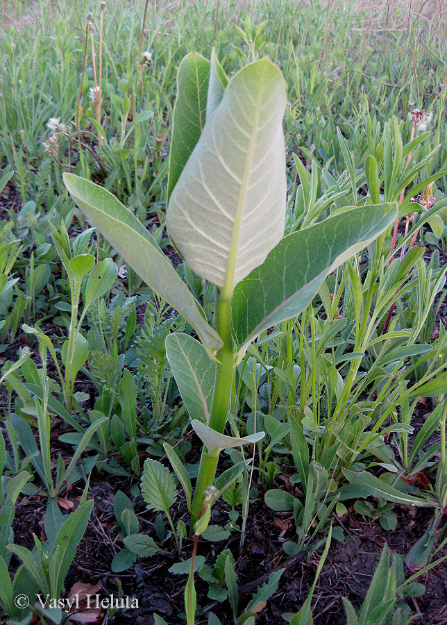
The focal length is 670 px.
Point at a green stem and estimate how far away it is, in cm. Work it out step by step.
Position in the image: (218, 402)
Edge pixels: (193, 527), (230, 300)
Apparent size = √((230 − 193)² + (527 − 300)²) = 230 px
Physical size ≈ 14.4 cm
Depth = focal length × physical size / apparent size = 670 × 14.4 / 230 = 41.9 cm
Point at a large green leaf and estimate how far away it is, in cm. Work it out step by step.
Position in the image: (235, 181)
Edge pixels: (210, 281), (264, 58)
Apparent size = √((264 − 210)² + (281 − 58)²) = 229 px
Physical size ≈ 11.1 cm
Depth = focal length × physical size / apparent size = 670 × 11.1 / 229 = 32.5 cm
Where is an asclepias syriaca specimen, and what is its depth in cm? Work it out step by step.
Position in the image: (227, 236)
Edge pixels: (199, 531), (241, 69)
Apparent size = √((241 − 199)² + (531 − 69)²) = 464 px
Physical size ≈ 24.7 cm
Depth = focal length × physical size / apparent size = 670 × 24.7 / 464 = 35.7 cm
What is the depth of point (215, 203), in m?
0.325
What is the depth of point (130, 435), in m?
0.559
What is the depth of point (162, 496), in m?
0.473
